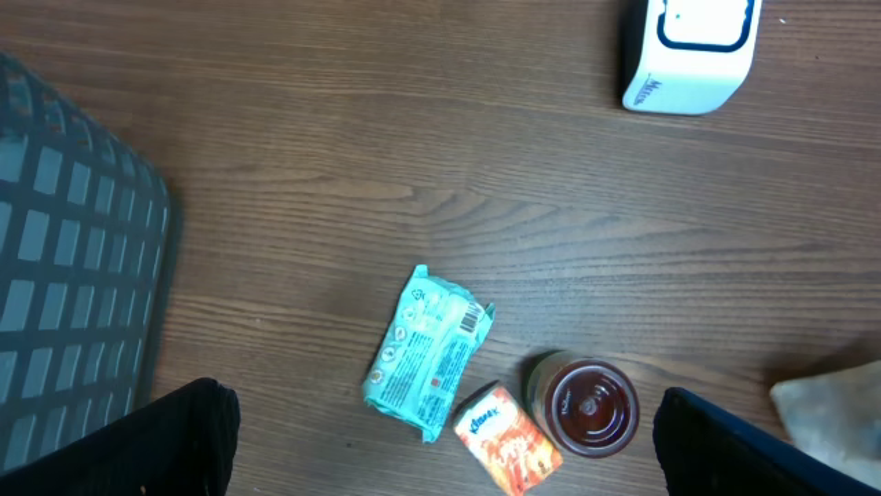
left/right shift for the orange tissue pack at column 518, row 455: 0.059 m right
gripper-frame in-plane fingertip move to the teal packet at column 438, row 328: 0.003 m left and 0.146 m down
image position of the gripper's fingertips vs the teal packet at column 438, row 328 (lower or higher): lower
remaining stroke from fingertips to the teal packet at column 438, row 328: 0.229 m
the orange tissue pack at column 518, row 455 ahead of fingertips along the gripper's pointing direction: 0.168 m
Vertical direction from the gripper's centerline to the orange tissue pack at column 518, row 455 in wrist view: down
